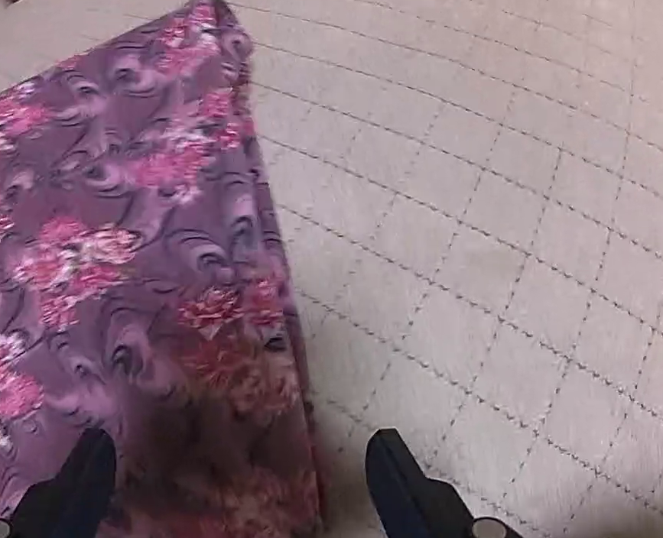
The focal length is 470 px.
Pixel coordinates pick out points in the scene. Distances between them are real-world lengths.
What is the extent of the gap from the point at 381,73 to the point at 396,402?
0.160 meters

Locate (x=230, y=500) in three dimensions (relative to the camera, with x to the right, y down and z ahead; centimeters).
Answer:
(-3.4, 8.4, 15.3)

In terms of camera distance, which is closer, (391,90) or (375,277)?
(375,277)

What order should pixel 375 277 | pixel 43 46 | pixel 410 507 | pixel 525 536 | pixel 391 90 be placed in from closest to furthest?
pixel 410 507, pixel 525 536, pixel 375 277, pixel 391 90, pixel 43 46

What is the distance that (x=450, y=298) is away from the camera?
173mm

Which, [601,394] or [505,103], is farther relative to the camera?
[505,103]

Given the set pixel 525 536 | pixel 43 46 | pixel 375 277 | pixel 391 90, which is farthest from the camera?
pixel 43 46

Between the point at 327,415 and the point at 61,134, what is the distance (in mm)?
203

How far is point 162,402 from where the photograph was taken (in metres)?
0.167

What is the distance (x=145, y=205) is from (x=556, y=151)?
0.190m

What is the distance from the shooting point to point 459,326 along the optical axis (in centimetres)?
16.8

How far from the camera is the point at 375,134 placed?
21.1 centimetres

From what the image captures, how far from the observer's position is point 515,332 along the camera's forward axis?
0.163 metres

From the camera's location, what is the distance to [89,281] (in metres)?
0.194

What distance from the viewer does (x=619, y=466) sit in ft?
0.447

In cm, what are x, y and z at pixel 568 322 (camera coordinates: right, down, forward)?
(9.0, 1.8, 16.1)

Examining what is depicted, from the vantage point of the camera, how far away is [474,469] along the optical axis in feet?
0.480

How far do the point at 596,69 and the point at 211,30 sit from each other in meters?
0.219

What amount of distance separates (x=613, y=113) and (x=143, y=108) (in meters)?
0.244

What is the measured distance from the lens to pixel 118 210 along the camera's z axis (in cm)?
20.7

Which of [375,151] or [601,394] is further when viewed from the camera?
[375,151]

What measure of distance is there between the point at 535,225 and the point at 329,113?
0.110 meters

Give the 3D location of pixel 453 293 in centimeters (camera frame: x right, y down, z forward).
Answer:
(4.7, 0.8, 17.4)
